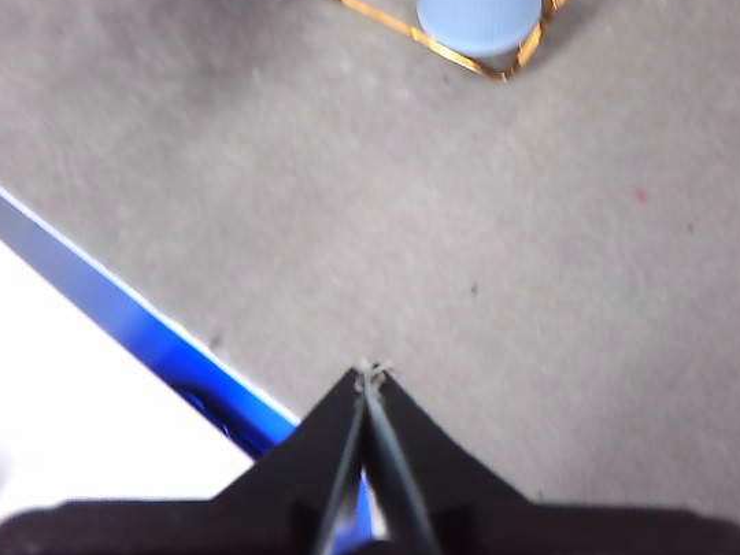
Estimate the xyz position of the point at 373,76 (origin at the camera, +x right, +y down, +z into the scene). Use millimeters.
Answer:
(3, -147, 447)

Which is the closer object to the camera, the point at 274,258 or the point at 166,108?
the point at 274,258

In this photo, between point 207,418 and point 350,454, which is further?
point 207,418

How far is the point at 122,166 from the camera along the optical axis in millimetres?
419

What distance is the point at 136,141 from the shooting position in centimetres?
42.7

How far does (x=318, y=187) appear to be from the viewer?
0.415 m

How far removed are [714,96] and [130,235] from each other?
0.413 m

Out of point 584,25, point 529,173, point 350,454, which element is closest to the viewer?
point 350,454

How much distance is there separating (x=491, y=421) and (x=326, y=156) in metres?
0.204

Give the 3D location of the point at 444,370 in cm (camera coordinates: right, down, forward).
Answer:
(4.5, 5.6, 37.0)

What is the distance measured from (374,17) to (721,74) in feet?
0.842

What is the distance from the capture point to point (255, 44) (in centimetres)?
45.8

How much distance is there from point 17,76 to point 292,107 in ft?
0.661

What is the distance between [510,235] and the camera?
0.401m

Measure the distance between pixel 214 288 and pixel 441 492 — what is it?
12.77 inches

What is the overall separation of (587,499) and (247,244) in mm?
251

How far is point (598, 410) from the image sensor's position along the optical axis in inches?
14.18

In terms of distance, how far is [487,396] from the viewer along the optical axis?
14.33 inches

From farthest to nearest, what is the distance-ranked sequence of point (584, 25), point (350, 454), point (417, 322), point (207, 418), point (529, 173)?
point (584, 25) → point (529, 173) → point (417, 322) → point (207, 418) → point (350, 454)

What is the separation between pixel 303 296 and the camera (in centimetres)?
38.7

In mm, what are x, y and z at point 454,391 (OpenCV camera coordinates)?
(50, 67, 366)

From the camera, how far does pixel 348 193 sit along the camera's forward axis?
1.355ft

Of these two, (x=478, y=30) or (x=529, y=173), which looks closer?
(x=478, y=30)
